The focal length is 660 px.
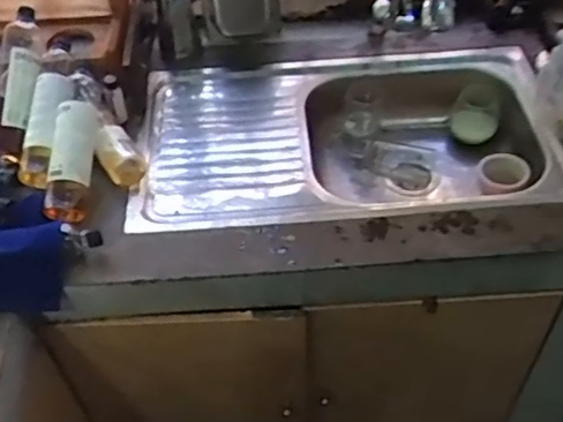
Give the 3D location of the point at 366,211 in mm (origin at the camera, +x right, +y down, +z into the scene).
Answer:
(137, 1, 1065)

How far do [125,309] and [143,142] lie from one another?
333 millimetres

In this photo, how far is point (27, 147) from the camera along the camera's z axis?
3.603 feet

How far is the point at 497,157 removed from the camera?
3.904 feet

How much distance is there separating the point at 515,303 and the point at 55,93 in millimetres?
848

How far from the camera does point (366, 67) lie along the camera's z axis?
1.347 meters

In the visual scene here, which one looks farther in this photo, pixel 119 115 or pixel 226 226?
pixel 119 115

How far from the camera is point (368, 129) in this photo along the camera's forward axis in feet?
4.449

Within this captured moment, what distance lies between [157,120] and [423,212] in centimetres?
56.6

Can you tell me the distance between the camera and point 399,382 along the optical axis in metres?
1.260

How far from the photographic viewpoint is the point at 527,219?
1027 millimetres

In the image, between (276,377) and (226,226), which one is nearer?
(226,226)

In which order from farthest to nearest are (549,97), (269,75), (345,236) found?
(269,75)
(549,97)
(345,236)

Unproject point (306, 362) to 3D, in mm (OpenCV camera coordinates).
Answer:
(45, 273, 1182)

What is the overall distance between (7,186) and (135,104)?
0.276 meters

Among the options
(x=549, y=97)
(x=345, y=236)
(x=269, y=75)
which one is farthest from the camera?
(x=269, y=75)

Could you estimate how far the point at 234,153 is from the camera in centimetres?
120.2

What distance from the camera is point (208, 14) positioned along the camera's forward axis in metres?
1.391

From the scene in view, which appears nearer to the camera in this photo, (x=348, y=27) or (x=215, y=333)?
(x=215, y=333)

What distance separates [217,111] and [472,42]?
0.538m

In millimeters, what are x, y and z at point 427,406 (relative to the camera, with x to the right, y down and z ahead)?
(296, 396, 1332)

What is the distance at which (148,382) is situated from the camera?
119.6 centimetres

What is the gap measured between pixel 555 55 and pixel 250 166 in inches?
21.65
